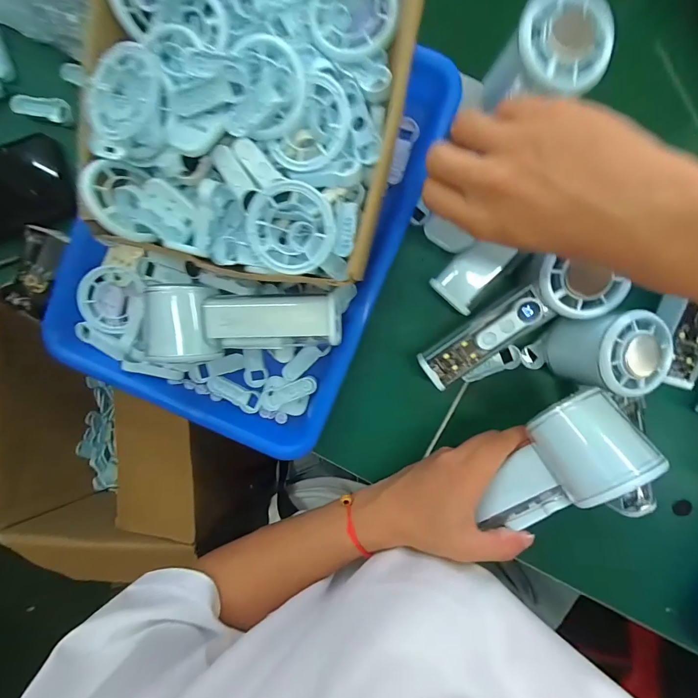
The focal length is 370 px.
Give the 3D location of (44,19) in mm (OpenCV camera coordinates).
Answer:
(-242, -262, 291)

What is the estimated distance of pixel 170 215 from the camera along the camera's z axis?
0.825 ft

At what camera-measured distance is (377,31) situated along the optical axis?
22.9cm

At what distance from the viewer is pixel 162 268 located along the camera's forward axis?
1.050 feet

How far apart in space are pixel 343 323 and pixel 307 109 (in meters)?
0.150

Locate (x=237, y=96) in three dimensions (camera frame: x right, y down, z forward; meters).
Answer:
(-0.067, -0.153, 0.222)

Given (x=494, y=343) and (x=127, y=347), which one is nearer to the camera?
(x=494, y=343)

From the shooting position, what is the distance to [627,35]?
1.511 feet

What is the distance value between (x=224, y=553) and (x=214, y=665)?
10.2cm

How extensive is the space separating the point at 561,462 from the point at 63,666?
33.2cm

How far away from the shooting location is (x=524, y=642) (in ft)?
0.690

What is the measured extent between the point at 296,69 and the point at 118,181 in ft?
0.457

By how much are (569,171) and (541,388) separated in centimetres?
19.9

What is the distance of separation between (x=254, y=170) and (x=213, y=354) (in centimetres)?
14.2

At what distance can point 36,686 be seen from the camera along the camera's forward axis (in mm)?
208

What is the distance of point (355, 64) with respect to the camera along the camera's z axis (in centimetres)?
23.4

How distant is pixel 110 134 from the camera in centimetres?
22.7

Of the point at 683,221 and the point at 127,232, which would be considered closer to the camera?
the point at 683,221

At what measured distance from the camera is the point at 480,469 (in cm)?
26.4

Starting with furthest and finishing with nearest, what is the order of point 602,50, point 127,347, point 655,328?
point 127,347 > point 655,328 > point 602,50

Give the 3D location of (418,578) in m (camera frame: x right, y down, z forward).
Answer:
(0.049, 0.161, 0.257)

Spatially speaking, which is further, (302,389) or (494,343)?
(302,389)

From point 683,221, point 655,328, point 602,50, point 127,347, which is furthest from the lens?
point 127,347
